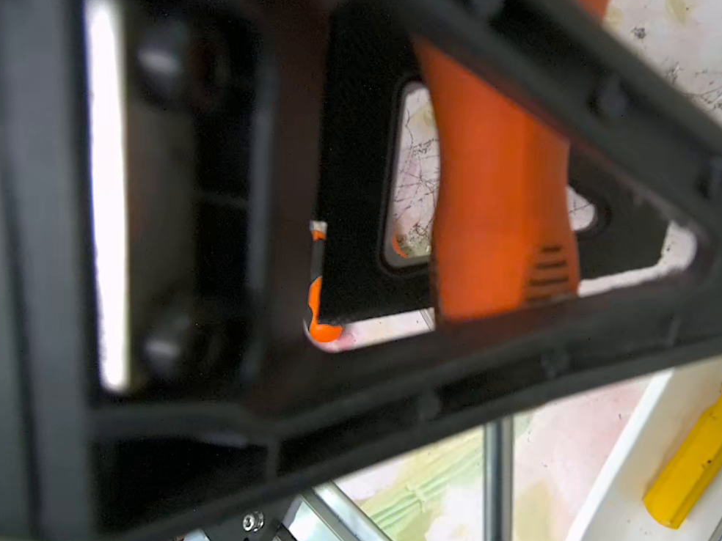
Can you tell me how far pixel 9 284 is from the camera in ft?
0.157

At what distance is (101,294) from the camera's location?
0.047 meters

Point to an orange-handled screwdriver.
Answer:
(494,194)

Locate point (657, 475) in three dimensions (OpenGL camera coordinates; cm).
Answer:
(13.2, -8.6, -19.0)

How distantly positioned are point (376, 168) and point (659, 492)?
0.178m

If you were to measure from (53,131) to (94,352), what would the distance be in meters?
0.016

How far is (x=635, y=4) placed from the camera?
0.284m

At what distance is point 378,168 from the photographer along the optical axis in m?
0.111

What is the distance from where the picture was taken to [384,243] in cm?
11.4

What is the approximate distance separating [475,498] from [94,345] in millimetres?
251

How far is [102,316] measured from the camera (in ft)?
0.155

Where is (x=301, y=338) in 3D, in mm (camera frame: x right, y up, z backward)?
(-6, -7, -59)

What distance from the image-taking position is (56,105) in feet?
0.145

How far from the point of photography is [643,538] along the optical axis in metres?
0.194
